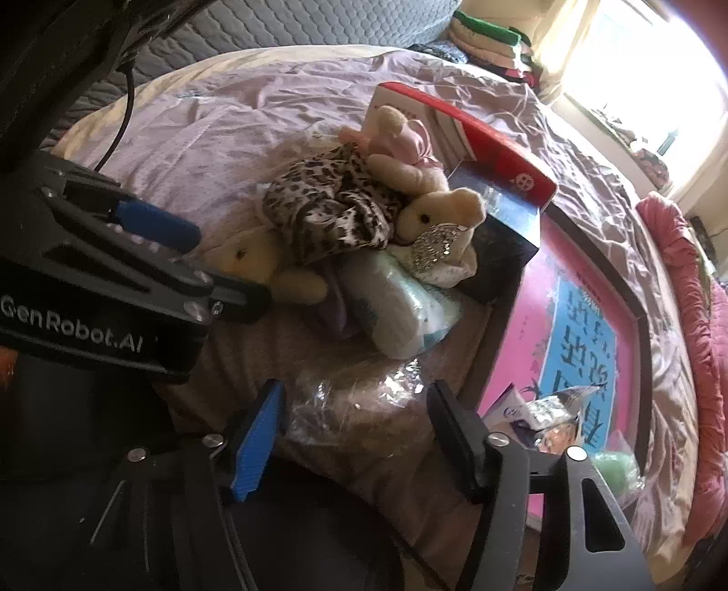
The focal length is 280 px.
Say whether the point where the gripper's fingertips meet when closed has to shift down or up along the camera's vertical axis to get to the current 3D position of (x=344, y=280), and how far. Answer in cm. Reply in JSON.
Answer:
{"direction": "up", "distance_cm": 5.0}

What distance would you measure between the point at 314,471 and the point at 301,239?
117 millimetres

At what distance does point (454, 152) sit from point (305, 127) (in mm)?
151

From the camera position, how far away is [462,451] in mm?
73

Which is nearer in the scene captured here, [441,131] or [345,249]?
[345,249]

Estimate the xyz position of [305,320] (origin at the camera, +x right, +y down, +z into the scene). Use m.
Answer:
(-0.027, 0.005, 0.144)

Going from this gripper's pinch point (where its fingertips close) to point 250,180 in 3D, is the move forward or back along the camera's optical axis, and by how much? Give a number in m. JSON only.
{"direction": "forward", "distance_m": 0.059}

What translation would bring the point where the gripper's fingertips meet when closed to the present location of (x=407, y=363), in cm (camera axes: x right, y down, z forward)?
(2.2, -1.2, 0.1)

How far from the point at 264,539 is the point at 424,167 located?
19.9 centimetres

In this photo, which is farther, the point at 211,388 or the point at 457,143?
the point at 457,143

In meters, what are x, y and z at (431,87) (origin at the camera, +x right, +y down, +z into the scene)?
(0.144, -0.446, 0.416)

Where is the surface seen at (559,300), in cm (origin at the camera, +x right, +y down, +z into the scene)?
(18.5, -1.0, 21.1)

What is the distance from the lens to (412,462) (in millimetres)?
127

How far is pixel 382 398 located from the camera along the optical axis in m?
0.117

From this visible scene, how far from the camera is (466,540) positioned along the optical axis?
0.126 m

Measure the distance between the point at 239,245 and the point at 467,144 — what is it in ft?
0.616

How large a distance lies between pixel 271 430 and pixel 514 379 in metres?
0.152

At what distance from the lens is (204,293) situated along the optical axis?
81mm

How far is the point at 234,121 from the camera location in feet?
0.725

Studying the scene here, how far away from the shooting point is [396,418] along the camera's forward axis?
0.381ft

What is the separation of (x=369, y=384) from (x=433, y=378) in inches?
1.98

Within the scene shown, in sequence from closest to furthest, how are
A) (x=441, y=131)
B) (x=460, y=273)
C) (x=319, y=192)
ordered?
(x=319, y=192)
(x=460, y=273)
(x=441, y=131)

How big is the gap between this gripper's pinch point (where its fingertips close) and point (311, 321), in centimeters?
4.3

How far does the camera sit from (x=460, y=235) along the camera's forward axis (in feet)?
0.422

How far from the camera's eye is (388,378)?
0.405 feet

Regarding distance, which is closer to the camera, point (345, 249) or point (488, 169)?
point (345, 249)

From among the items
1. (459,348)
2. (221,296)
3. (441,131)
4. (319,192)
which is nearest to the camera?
(221,296)
